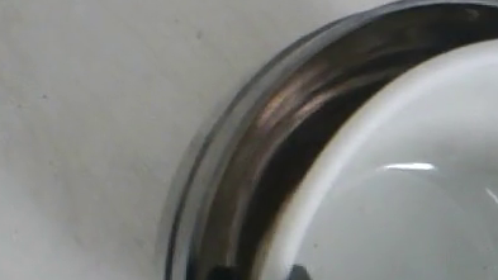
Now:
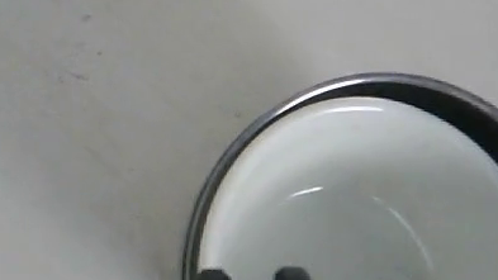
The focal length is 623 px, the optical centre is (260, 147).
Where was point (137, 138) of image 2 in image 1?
[58, 53]
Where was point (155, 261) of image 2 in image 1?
[72, 225]
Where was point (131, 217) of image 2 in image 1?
[42, 162]
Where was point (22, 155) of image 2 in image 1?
out of view
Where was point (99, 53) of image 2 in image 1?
out of view
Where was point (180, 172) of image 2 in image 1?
[116, 107]
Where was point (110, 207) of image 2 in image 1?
[13, 146]
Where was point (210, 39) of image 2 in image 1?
out of view
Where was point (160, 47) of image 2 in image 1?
out of view
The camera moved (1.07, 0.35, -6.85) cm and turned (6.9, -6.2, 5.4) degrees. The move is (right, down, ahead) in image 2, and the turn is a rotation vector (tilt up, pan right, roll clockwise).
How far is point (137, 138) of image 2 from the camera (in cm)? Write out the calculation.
Match in image 1: (58, 53)
Lens distortion: small
With the camera's turn undone = (58, 53) rotated by (-6.9, 6.2, -5.4) degrees = (128, 146)
Parallax in x = 128 − 137 = -9 px, too small to triangulate
Estimated depth ≈ 26.8 cm
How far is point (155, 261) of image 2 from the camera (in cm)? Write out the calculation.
Match in image 1: (72, 225)
Lens distortion: small
With the camera's turn undone = (72, 225) rotated by (-6.9, 6.2, -5.4) degrees = (152, 314)
Parallax in y = 314 − 261 = 53 px
Pixels from centre = 314 − 147 = 167 px
Depth = (focal length × move down − pixels from centre × move ahead) ÷ parallax = (623 × 0.35 − 167 × (-6.85)) ÷ 53 = (218.05 − (-1143.95)) ÷ 53 = 1362 ÷ 53 = 25.7 cm
